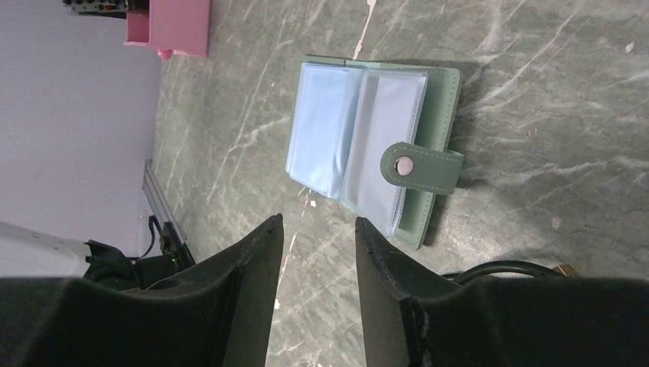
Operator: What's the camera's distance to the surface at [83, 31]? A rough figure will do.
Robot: 22 inches
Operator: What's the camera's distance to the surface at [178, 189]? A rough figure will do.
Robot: 22 inches
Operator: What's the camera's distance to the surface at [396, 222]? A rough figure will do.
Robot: 7 inches
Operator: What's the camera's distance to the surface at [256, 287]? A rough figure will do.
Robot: 4 inches
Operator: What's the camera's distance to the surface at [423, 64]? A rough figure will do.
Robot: 8 inches
